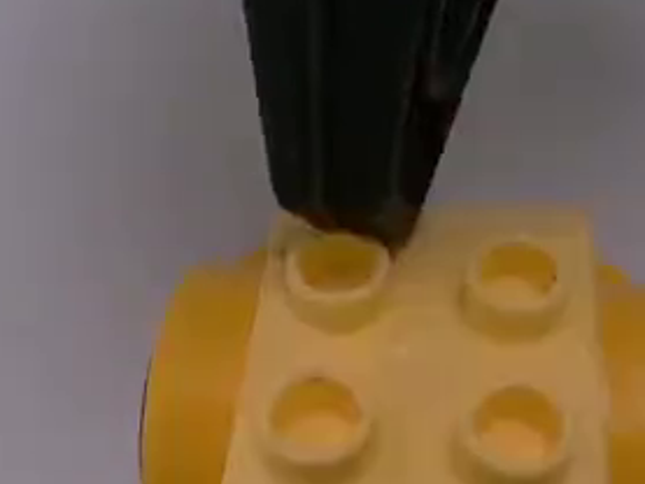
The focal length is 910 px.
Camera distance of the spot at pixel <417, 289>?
Approximately 8.4 cm.
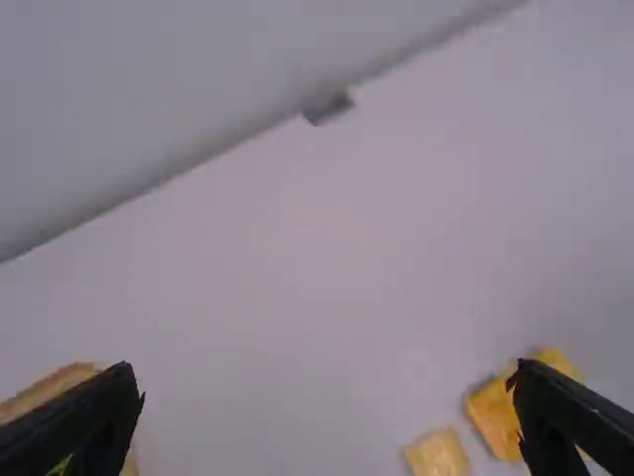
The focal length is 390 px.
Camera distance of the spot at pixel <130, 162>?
Approximately 46.2 cm.
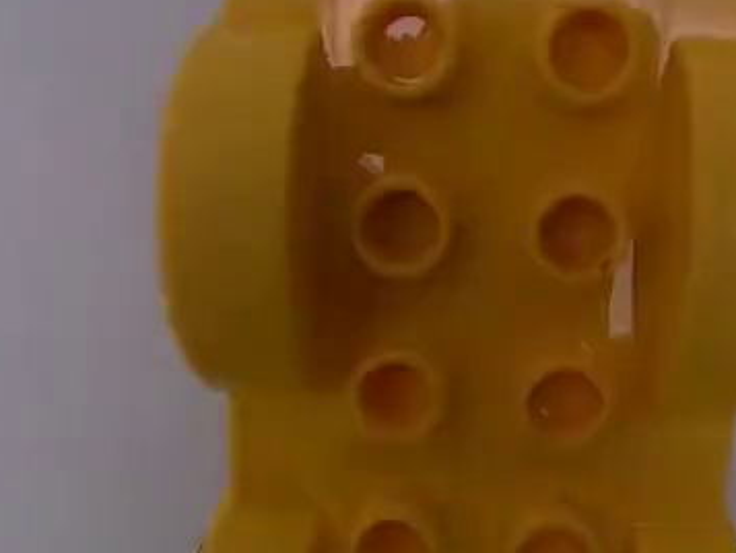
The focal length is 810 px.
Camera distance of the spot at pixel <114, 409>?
Approximately 14.5 cm.
